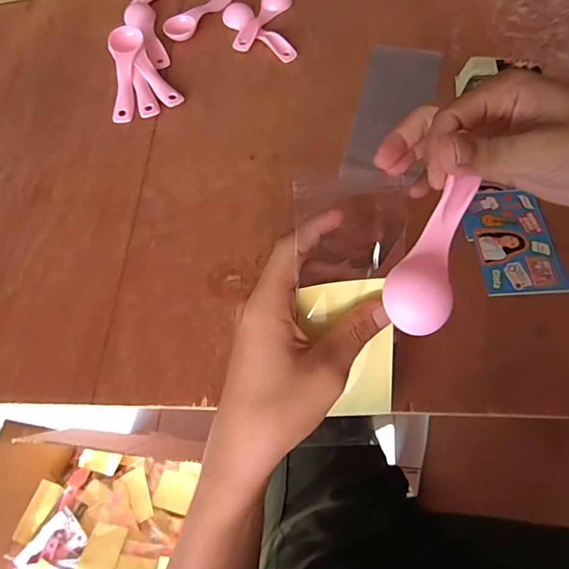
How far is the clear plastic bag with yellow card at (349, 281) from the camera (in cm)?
26.2
